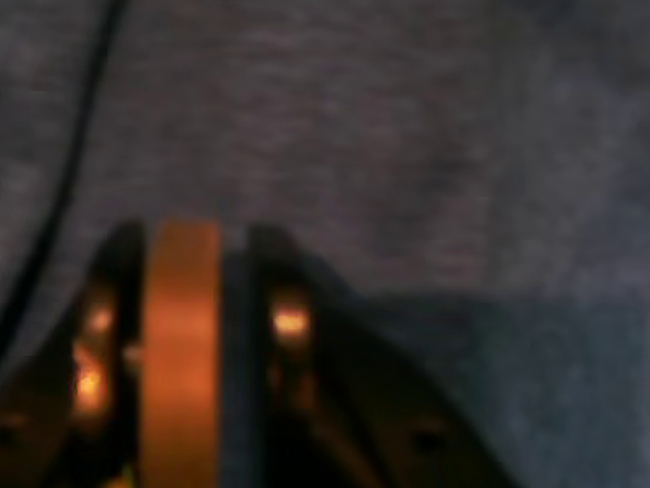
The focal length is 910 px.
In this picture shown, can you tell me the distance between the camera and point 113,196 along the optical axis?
143 millimetres

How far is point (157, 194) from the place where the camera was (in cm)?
14.2

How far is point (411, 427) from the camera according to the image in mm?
79

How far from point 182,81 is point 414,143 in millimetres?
36

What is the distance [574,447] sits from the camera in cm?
13.8

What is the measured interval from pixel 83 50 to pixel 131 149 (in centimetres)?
1.7

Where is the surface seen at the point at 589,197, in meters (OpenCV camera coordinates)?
(0.037, -0.006, 0.136)

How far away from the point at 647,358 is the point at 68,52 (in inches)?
3.87

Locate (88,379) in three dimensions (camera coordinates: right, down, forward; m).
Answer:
(-0.023, 0.013, 0.085)

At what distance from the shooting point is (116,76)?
14.2cm

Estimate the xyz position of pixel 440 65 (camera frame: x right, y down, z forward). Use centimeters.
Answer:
(1.6, -2.5, 13.7)

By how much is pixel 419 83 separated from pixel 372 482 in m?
0.076

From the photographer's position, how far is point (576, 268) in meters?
0.137

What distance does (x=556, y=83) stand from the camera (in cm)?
13.6

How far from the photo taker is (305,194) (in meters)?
0.139

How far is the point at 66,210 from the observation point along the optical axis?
0.479 feet
